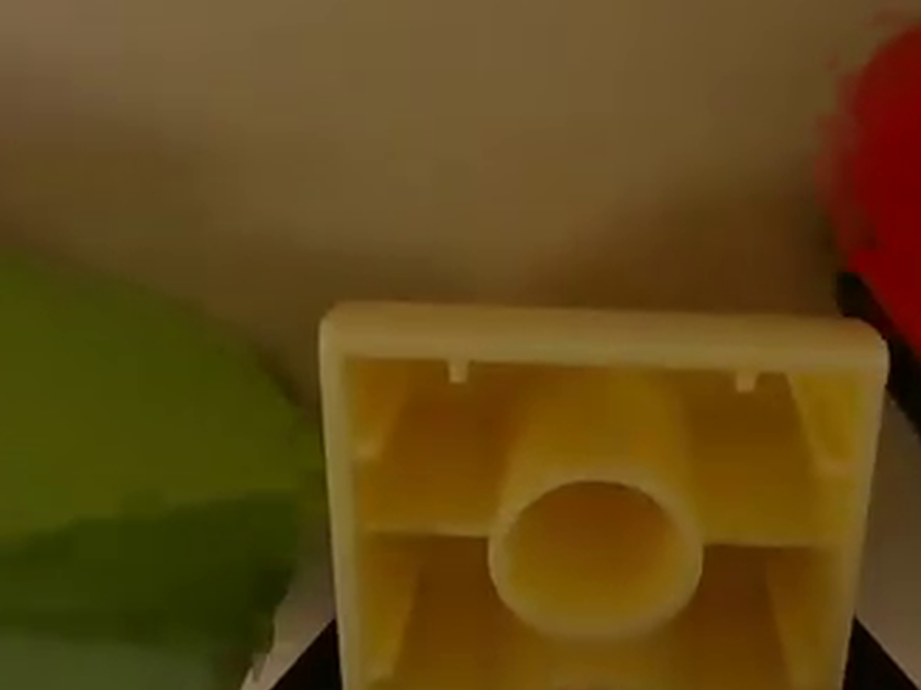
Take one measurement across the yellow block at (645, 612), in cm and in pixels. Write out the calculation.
True size ≈ 3.2 cm
Endpoints: (338, 612), (852, 612)
Apparent size = 852 − 338 = 514 px
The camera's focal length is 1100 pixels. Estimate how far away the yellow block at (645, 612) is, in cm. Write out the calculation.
Distance = focal length × true size ÷ apparent size = 1100 × 3.2 ÷ 514 = 6.8 cm
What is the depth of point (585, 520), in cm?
7.0
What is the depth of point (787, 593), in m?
0.072
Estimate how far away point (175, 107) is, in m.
0.083
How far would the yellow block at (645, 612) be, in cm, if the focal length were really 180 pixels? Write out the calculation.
Distance = focal length × true size ÷ apparent size = 180 × 3.2 ÷ 514 = 1.1 cm
